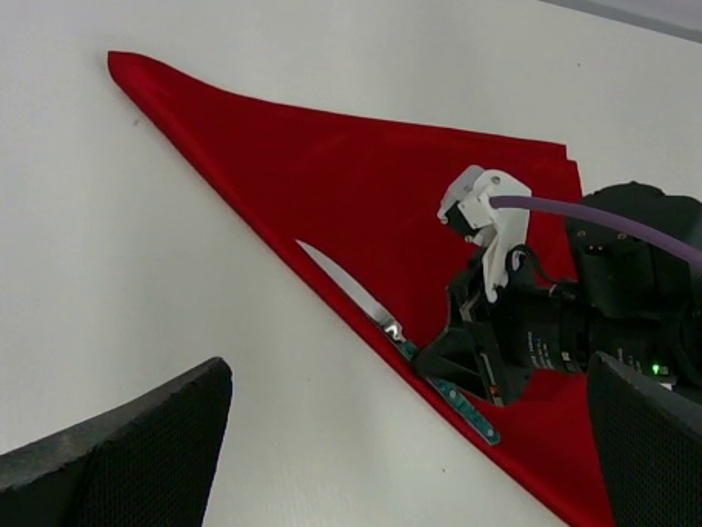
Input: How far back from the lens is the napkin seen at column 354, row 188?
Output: about 52.3 centimeters
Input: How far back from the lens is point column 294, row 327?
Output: about 46.9 centimeters
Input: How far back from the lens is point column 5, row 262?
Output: about 40.8 centimeters
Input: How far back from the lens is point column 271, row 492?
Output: about 42.8 centimeters
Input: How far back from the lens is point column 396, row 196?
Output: about 53.8 centimeters
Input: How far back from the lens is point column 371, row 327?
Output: about 48.9 centimeters
